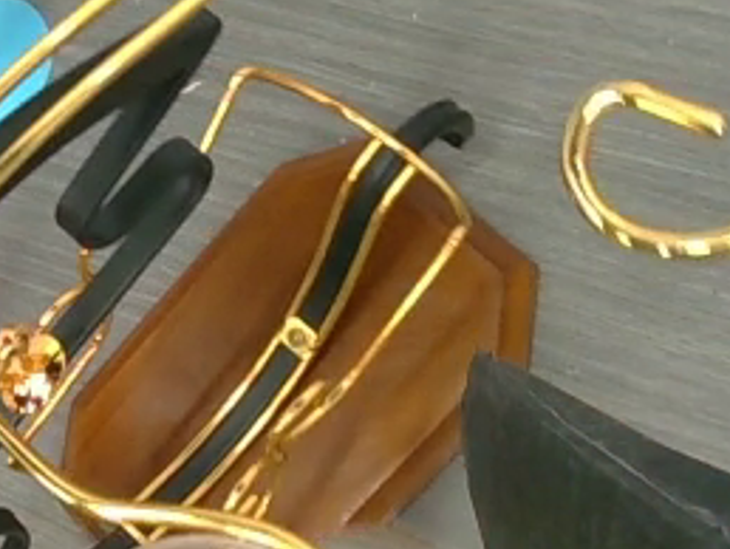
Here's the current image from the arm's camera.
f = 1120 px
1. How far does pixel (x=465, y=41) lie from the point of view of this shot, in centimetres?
49.6 cm
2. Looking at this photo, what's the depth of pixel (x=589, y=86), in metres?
0.481 m
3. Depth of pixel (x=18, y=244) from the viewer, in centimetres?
52.6 cm
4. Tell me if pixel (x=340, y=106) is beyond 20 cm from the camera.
Yep
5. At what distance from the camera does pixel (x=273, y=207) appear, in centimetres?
48.9 cm
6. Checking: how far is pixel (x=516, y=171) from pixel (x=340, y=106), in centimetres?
8.1 cm
